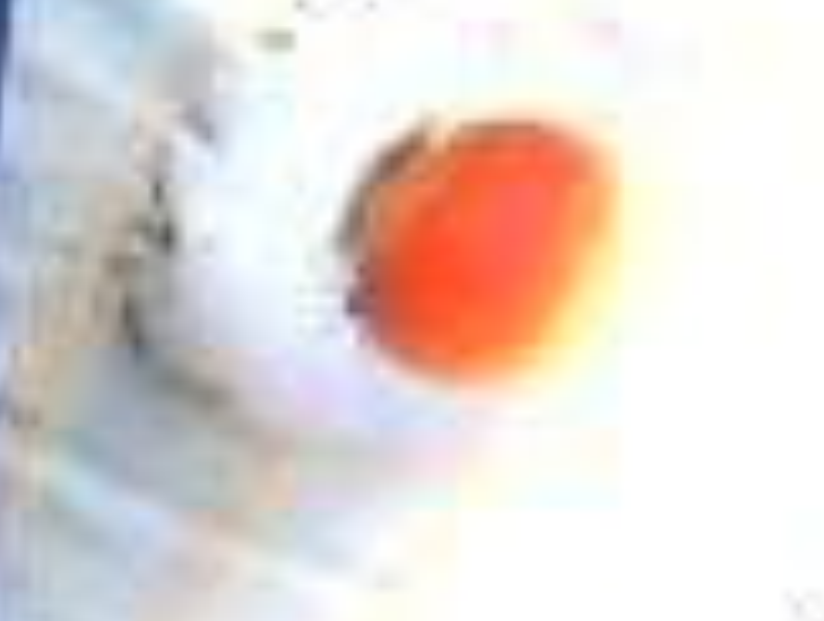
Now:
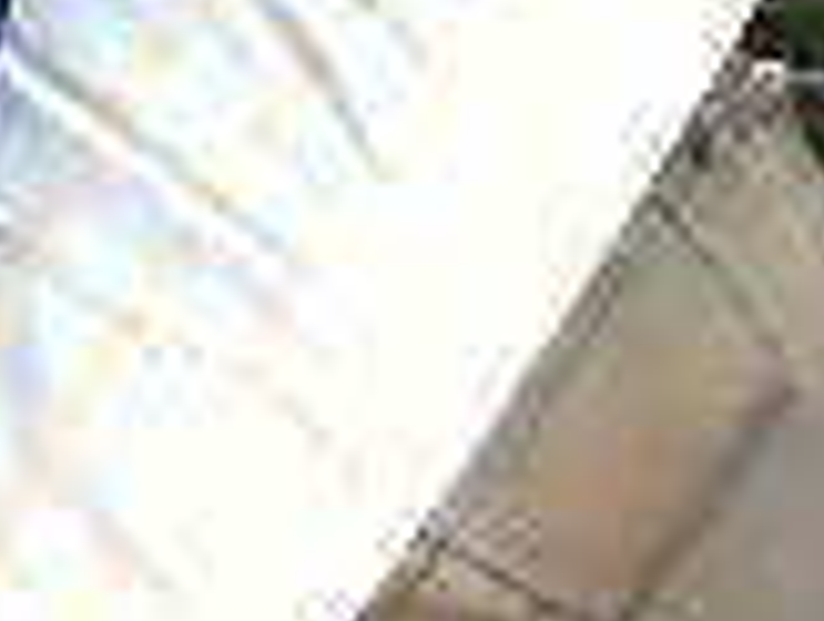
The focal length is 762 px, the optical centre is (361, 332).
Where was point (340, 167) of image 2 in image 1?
[591, 506]
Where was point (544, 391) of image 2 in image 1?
hidden
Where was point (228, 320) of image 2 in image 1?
out of view
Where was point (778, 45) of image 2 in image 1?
out of view
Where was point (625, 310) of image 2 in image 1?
out of view
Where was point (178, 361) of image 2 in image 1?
out of view
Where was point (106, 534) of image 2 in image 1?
out of view
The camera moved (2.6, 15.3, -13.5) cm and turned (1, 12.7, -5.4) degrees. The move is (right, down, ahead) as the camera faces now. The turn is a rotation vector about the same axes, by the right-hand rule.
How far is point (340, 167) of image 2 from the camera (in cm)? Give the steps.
Same point in image 1: (591, 506)
Lens distortion: too large to triangulate
Estimated depth ≈ 39.3 cm
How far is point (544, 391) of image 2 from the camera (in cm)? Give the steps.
Same point in image 1: hidden, so can't triangulate
Estimated depth ≈ 145.7 cm
